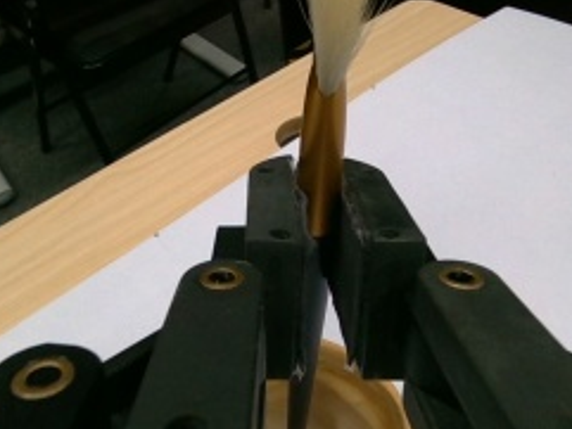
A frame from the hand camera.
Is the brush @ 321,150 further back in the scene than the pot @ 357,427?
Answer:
nope
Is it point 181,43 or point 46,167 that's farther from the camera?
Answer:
Seen from the camera, of point 181,43 and point 46,167 the further one is point 181,43.
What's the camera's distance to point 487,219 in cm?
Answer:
The depth of point 487,219 is 31.2 cm.
